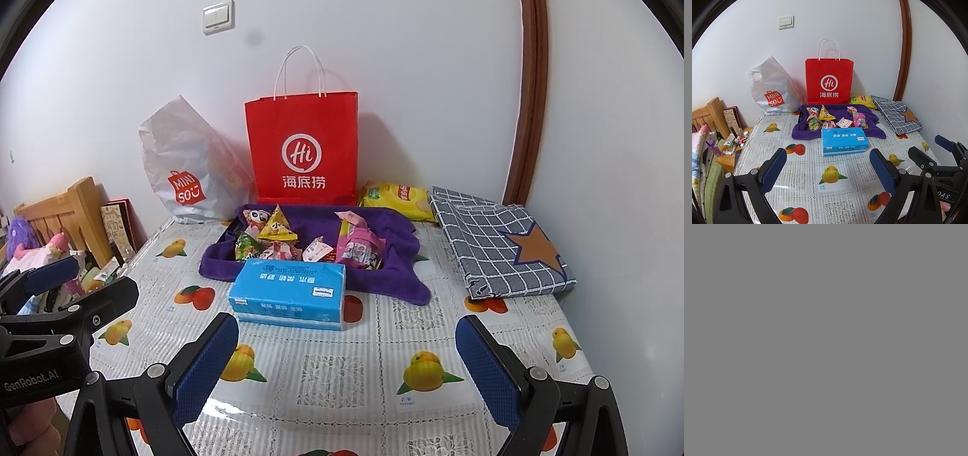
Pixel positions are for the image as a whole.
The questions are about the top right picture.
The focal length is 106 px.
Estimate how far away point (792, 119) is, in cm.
50.3
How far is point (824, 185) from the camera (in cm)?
26.4
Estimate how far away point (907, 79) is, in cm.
58.2
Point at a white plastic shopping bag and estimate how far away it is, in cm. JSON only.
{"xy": [773, 91], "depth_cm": 43.3}
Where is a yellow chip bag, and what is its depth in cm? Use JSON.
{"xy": [863, 101], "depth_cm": 61.0}
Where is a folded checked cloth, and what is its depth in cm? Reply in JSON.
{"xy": [897, 115], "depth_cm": 53.8}
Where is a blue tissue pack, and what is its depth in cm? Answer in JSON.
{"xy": [844, 141], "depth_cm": 33.3}
